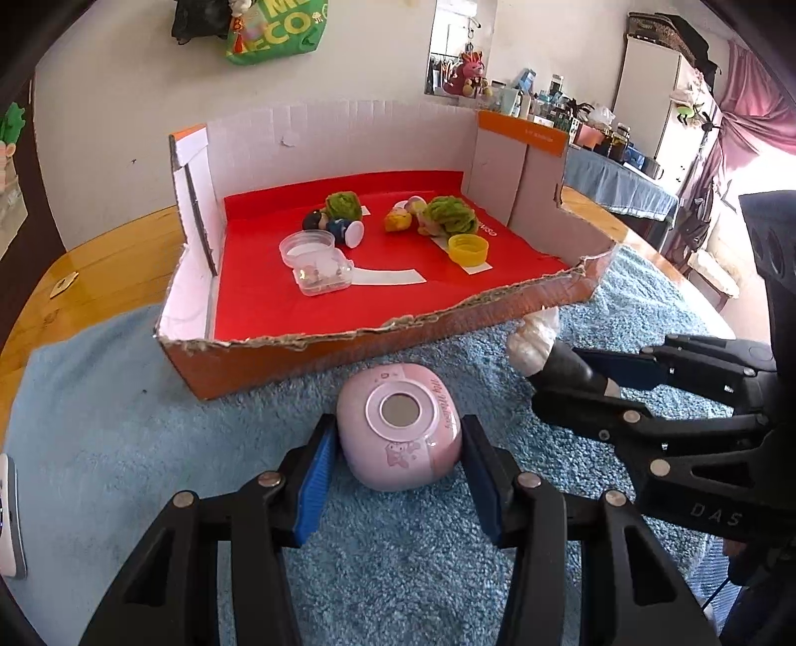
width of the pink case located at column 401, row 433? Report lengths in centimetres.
~4.4cm
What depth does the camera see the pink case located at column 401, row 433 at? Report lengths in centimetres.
~10.1cm
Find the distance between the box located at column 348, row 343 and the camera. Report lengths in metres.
~0.114m
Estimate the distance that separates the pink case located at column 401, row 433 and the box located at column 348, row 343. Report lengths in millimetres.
~39mm
